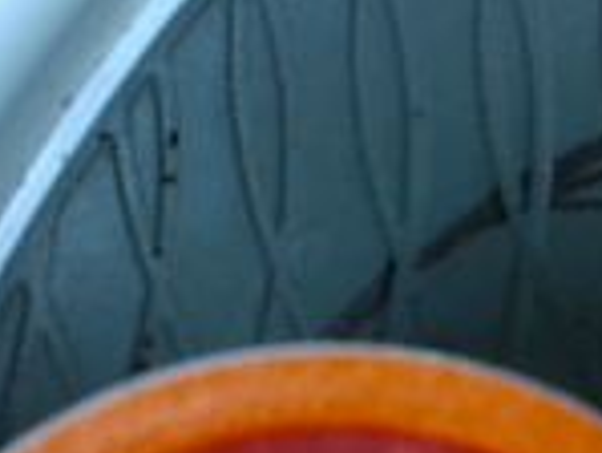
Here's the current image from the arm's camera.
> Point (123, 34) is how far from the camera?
0.098 meters
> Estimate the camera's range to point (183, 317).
0.101 meters
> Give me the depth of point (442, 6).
0.097 meters
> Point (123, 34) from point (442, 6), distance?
0.025 meters
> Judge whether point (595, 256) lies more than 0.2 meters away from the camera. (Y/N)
N
